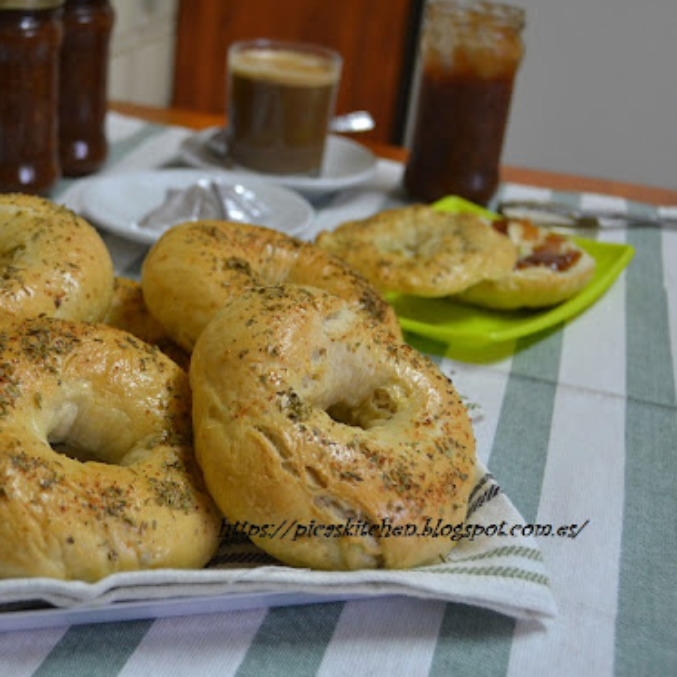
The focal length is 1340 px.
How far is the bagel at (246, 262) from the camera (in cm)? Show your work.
Edges: (147, 311), (381, 295)
Physical size: about 11.4 cm
Size in pixels = sqrt((381 - 147)^2 + (311 - 295)^2) = 235 px
Depth = focal length * physical size / size in pixels = 1340 * 11.4 / 235 = 65.0 cm
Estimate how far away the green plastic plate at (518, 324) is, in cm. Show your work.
Edges: (434, 205), (629, 259)
Physical size: about 11.4 cm
Size in pixels = sqrt((629 - 434)^2 + (259 - 205)^2) = 202 px
Depth = focal length * physical size / size in pixels = 1340 * 11.4 / 202 = 75.6 cm
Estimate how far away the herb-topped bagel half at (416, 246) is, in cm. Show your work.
Edges: (315, 242), (517, 260)
Physical size: about 11.4 cm
Size in pixels = sqrt((517 - 315)^2 + (260 - 242)^2) = 203 px
Depth = focal length * physical size / size in pixels = 1340 * 11.4 / 203 = 75.3 cm
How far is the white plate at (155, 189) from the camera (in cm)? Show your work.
Edges: (80, 211), (303, 197)
Physical size: about 14.1 cm
Size in pixels = sqrt((303 - 80)^2 + (211 - 197)^2) = 223 px
Depth = focal length * physical size / size in pixels = 1340 * 14.1 / 223 = 84.7 cm
